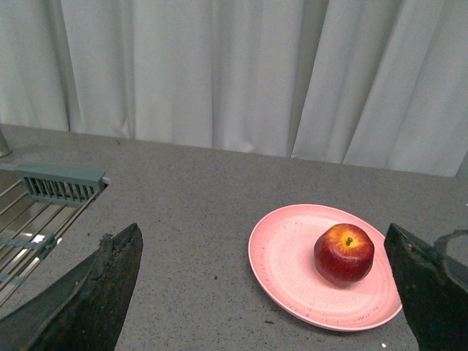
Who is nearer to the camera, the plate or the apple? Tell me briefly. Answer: That would be the apple.
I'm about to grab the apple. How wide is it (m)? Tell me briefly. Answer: I'd put it at 0.084 m.
